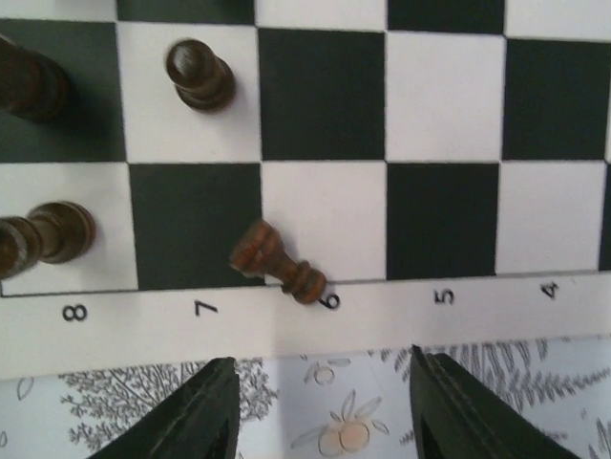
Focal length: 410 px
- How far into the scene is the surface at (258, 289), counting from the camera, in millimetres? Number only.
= 125
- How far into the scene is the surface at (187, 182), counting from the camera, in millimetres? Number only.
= 120
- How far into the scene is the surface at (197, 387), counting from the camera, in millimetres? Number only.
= 76
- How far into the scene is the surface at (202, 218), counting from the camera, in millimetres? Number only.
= 121
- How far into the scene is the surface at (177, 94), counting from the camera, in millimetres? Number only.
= 116
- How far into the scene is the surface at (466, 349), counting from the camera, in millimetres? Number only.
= 134
